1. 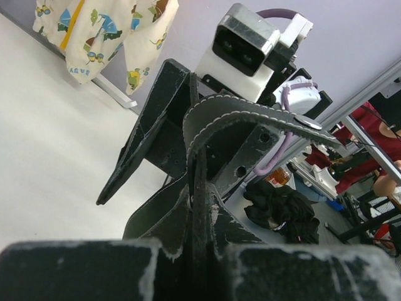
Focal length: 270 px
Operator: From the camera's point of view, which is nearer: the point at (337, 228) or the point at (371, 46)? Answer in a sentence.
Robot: The point at (371, 46) sits closer.
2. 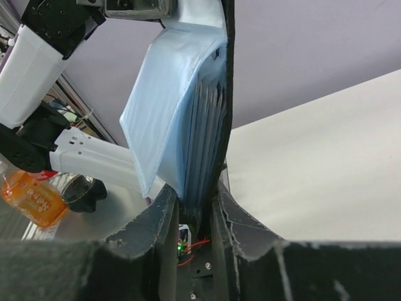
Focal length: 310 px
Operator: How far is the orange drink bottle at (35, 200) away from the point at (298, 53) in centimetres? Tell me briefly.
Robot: 71.2 centimeters or so.
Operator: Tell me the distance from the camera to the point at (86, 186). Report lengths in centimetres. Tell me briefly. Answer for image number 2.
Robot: 72.9 centimeters.
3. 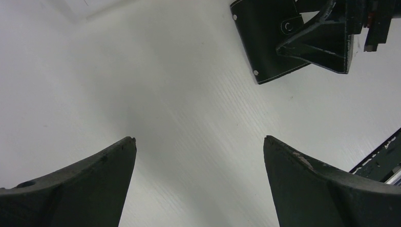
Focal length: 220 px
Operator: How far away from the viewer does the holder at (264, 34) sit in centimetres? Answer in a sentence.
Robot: I'd say 26.3 centimeters.
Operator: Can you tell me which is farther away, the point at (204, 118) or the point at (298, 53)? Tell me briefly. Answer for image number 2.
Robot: Looks like the point at (298, 53).
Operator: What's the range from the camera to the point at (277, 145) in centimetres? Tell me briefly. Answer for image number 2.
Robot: Somewhere near 65.9 centimeters.
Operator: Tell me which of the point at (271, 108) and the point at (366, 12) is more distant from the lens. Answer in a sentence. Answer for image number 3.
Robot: The point at (271, 108) is further.
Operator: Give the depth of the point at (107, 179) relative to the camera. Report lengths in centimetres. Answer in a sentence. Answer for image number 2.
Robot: The camera is 48.4 centimeters from the point at (107, 179).
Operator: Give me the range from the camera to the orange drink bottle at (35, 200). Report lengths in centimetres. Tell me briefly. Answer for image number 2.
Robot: About 73.8 centimeters from the camera.
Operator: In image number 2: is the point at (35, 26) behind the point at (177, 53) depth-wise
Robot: yes
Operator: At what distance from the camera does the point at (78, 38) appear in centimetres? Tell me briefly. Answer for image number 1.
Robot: 66.3 centimeters, roughly.
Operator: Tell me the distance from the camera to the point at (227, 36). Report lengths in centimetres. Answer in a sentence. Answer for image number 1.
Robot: It's 19.5 centimeters away.
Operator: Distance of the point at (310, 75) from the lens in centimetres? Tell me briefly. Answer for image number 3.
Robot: Estimated at 29.8 centimeters.
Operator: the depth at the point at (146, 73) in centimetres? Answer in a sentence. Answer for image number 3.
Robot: I'd say 26.1 centimeters.
